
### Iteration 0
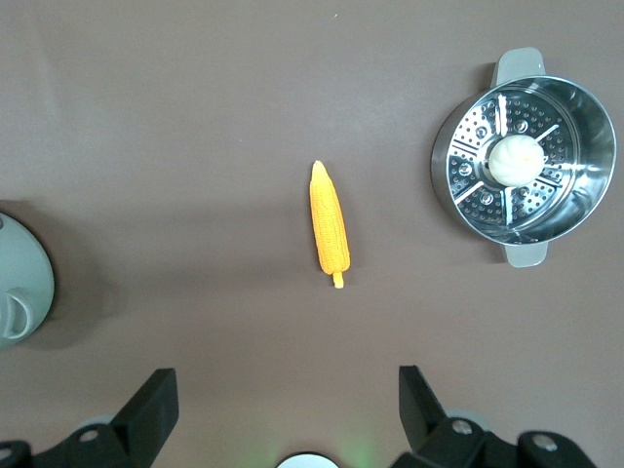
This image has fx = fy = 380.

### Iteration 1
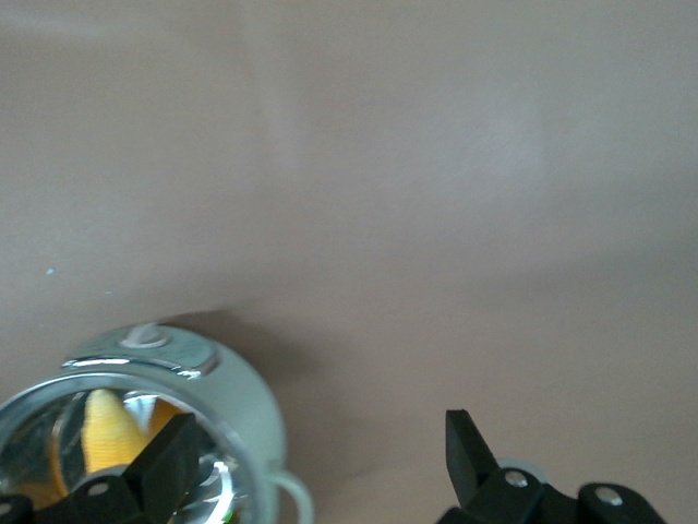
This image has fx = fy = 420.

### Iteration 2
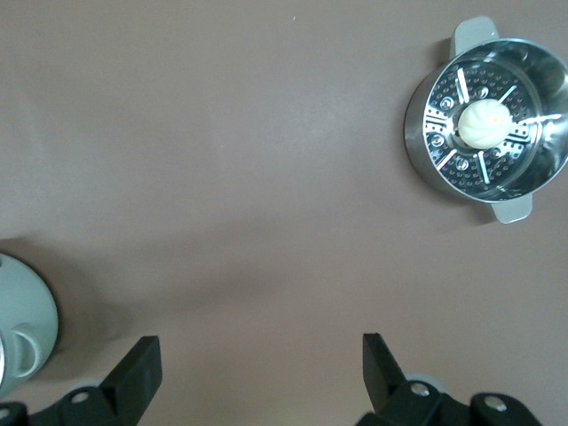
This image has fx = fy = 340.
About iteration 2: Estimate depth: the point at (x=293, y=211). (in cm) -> It's about 58.7 cm away.
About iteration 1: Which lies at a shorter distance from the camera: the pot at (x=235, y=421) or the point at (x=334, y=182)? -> the pot at (x=235, y=421)
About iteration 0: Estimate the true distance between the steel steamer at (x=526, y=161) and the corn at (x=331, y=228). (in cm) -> My estimate is 30.7 cm.
